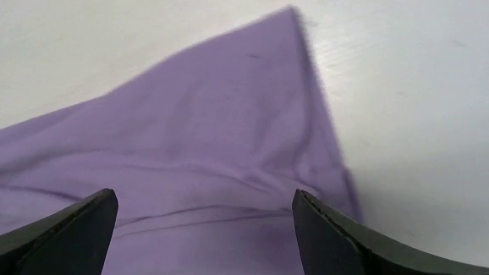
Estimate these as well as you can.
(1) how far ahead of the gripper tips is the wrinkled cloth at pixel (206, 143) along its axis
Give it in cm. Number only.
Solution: 8.2
